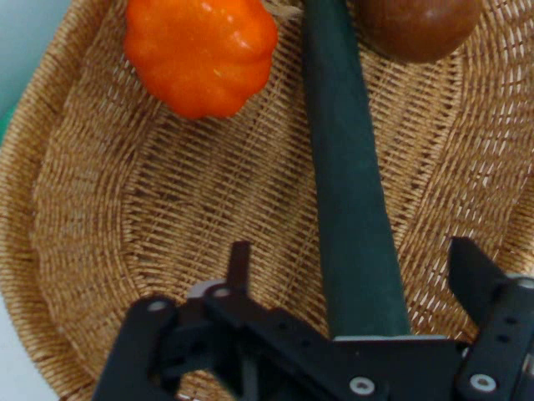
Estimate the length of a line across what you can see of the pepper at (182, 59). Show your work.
Actual size ≈ 7.8 cm
Endpoints: (128, 59), (271, 59)
Size in the image = 271 − 128 = 143 px
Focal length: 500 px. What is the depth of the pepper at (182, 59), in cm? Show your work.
Distance = focal length × actual size / size in the image = 500 × 7.8 / 143 = 27.3 cm
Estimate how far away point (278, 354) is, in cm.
10.8
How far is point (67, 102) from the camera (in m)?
0.270
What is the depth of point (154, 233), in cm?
31.4
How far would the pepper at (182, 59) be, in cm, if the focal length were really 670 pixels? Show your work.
Distance = focal length × actual size / size in the image = 670 × 7.8 / 143 = 36.5 cm
